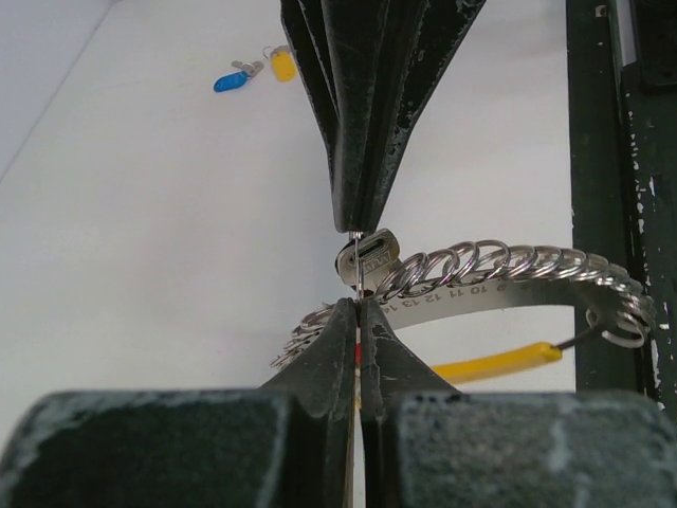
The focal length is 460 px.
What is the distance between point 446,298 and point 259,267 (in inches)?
10.42

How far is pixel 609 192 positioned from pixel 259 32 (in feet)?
1.507

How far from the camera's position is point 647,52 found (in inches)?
13.09

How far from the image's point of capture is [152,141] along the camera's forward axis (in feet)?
1.795

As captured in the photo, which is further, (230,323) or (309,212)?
(309,212)

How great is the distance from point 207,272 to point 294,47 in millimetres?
291

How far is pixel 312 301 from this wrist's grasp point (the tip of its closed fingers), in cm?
20.8

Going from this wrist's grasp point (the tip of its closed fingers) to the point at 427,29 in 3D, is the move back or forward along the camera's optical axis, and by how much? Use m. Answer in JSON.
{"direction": "back", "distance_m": 0.042}

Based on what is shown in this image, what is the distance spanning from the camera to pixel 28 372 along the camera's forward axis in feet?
1.436

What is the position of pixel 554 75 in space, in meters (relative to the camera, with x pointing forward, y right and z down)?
(0.371, 0.181, -0.149)

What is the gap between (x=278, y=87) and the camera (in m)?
0.507

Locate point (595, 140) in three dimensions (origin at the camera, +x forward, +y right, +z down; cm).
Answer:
(33.5, 19.5, -8.7)

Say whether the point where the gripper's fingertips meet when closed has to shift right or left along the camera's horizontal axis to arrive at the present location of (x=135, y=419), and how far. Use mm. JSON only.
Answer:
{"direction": "left", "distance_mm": 21}

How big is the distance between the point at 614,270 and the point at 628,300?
0.011 meters

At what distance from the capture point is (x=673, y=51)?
325 mm

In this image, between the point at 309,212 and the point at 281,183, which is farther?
the point at 281,183

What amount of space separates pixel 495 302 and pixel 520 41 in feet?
1.144

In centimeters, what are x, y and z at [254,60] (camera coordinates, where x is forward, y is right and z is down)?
(55.1, -10.0, -23.0)

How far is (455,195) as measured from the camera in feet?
1.153

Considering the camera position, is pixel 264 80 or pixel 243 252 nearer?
pixel 243 252

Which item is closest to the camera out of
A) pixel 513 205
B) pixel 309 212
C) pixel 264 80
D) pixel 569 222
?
pixel 569 222

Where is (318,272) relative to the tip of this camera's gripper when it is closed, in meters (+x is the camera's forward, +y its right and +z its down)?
(0.216, -0.022, -0.004)

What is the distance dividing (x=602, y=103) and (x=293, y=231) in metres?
0.272

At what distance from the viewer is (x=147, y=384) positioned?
377mm

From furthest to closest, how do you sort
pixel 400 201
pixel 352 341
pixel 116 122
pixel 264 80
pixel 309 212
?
pixel 116 122
pixel 264 80
pixel 309 212
pixel 400 201
pixel 352 341

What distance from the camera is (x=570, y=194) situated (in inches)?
12.45

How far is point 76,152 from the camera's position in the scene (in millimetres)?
598
